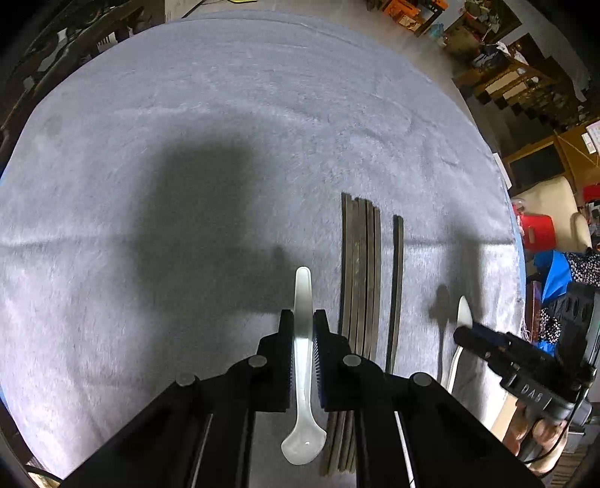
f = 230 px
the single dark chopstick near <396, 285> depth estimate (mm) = 182
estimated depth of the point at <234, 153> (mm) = 156
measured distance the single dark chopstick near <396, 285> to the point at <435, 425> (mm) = 148
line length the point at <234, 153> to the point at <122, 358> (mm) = 170
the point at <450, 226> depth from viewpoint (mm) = 218
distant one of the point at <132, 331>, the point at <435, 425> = point at <132, 331>
